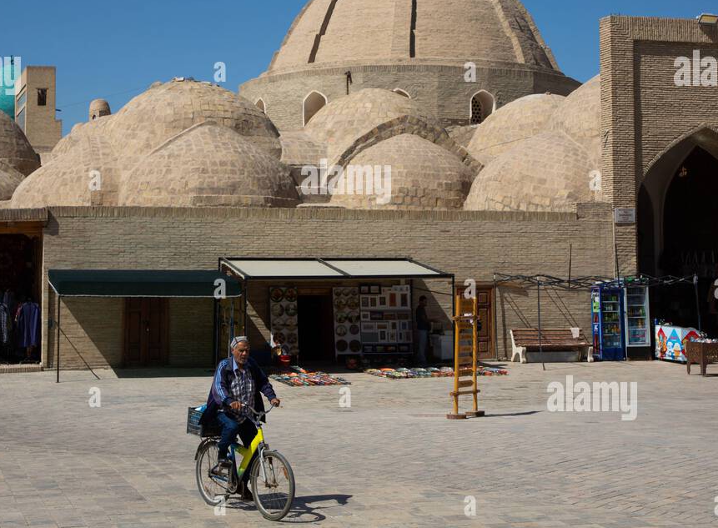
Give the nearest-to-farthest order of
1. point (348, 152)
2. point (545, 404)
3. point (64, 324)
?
point (545, 404) < point (64, 324) < point (348, 152)

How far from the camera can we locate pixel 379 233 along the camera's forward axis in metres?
20.4

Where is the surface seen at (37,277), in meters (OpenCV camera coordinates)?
(-5.81, 0.24, 20.01)

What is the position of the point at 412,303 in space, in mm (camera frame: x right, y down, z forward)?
(944, 691, 19711)

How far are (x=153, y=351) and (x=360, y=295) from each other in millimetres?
3736

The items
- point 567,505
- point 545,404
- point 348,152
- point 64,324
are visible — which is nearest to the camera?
point 567,505

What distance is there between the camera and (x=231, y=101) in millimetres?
25992

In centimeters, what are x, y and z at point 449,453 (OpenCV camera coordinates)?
(80, 169, 999)

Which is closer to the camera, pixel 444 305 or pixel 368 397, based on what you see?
pixel 368 397

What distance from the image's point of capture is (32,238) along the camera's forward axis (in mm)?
20554

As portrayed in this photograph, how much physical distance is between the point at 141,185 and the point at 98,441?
38.9ft

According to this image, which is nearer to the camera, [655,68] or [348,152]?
[655,68]

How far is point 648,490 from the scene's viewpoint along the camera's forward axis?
26.4 ft

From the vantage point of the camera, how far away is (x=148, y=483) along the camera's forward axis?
830cm

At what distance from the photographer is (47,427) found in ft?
39.1

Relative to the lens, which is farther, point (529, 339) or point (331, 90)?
point (331, 90)

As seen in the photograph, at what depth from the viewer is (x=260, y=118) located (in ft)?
86.6

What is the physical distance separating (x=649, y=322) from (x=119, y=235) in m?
10.1

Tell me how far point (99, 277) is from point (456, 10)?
64.9 ft

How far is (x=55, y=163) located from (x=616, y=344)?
12678mm

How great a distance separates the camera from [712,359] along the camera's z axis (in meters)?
17.5

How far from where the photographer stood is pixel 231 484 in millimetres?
7346

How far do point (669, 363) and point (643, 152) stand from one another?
429cm
